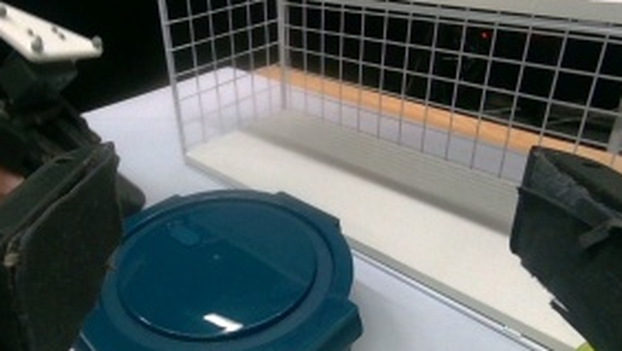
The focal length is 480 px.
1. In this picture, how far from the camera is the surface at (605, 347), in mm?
~79 mm
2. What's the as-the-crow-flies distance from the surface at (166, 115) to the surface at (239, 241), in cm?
~38.2 cm
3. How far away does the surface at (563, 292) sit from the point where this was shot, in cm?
~8.7 cm
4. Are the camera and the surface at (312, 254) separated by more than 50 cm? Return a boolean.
false
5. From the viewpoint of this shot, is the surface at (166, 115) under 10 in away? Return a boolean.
false
